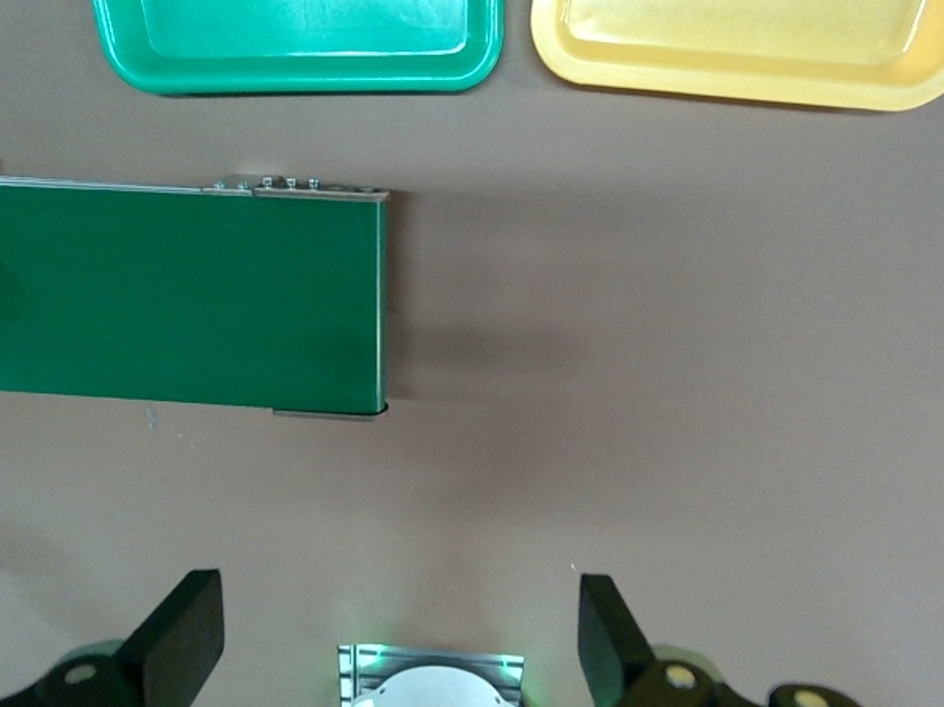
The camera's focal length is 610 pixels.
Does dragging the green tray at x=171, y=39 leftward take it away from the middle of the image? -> yes
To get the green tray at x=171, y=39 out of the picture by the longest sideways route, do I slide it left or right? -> right
